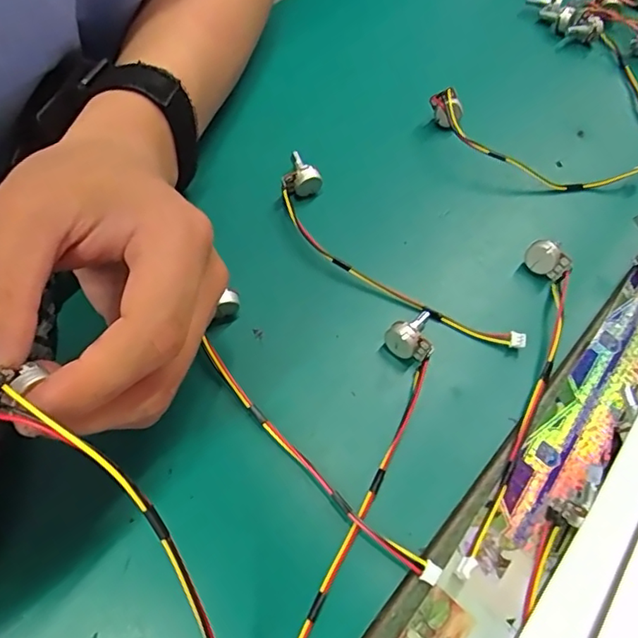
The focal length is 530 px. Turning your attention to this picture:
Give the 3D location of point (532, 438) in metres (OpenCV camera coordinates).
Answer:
(0.090, 0.051, 0.224)

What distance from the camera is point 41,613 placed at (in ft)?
0.66

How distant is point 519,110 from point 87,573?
413 millimetres

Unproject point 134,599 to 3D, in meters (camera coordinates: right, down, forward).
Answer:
(-0.069, 0.104, 0.202)

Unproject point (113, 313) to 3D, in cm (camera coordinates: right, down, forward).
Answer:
(-8.7, -0.3, 22.5)

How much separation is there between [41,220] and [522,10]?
1.295 ft

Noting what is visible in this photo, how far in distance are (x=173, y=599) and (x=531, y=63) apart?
1.384 ft

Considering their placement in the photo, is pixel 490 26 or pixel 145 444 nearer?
pixel 145 444

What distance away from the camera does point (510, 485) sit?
214mm

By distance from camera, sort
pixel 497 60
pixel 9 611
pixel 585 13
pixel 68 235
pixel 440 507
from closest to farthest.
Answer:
pixel 68 235 < pixel 9 611 < pixel 440 507 < pixel 585 13 < pixel 497 60

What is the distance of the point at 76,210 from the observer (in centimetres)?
17.6

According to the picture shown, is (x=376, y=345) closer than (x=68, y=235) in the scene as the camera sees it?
No

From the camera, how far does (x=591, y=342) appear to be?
0.24 m

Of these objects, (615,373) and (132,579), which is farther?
(615,373)

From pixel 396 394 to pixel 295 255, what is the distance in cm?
9.1

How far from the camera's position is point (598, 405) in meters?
0.23

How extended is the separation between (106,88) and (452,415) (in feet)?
0.71

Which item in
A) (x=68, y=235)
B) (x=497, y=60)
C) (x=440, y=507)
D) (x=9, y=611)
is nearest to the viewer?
(x=68, y=235)

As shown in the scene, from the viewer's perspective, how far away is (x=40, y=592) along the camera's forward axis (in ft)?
0.67

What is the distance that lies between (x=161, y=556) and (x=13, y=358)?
100 millimetres

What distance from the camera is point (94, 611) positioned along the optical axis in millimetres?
200

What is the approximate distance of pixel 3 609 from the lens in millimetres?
201

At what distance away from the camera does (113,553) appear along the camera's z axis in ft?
0.69
